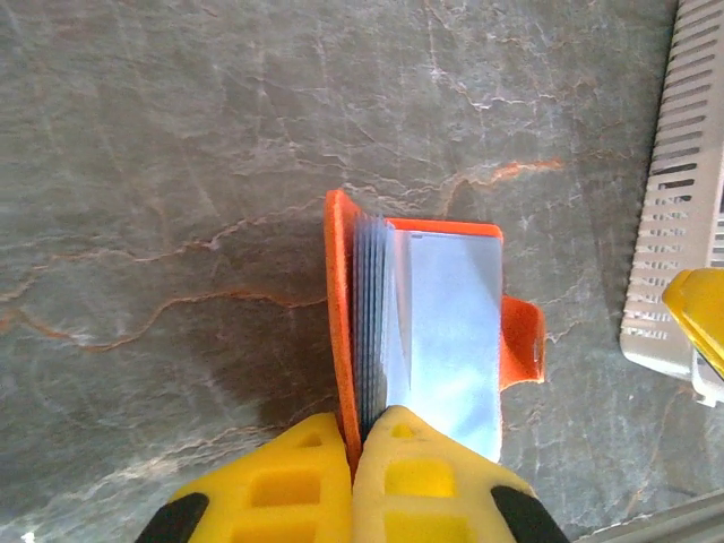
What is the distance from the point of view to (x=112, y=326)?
11.2 centimetres

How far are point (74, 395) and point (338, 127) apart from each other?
0.354 ft

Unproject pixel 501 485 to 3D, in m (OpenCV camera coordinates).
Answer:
(0.020, 0.030, 0.062)

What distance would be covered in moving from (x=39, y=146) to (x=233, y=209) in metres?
0.048

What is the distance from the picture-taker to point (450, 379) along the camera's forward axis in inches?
6.68

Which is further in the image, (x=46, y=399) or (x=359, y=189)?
(x=359, y=189)

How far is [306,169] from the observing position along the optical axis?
14.1 cm

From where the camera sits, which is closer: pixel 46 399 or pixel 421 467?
pixel 421 467

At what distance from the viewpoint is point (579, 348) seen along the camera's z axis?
0.234m

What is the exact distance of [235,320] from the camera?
0.130 meters

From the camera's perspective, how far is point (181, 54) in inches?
4.69

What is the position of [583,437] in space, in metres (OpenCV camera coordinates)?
(0.122, 0.089, 0.238)

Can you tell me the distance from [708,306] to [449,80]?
0.120 meters

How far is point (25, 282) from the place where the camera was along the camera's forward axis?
4.00 inches

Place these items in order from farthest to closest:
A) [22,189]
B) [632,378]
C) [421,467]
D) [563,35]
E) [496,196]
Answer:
[632,378] → [563,35] → [496,196] → [22,189] → [421,467]

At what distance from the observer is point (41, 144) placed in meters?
0.103

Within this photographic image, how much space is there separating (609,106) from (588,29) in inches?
1.65

